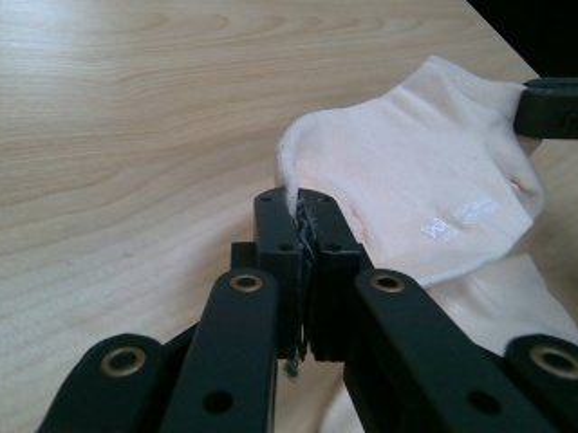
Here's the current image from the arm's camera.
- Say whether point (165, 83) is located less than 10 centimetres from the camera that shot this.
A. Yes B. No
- B
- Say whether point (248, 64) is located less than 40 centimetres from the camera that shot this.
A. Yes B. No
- A
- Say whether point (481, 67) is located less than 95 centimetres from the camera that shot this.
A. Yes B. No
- A
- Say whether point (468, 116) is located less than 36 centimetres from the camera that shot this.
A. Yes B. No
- A
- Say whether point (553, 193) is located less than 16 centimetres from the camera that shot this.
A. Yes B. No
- B
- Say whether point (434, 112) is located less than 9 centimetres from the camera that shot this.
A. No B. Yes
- A
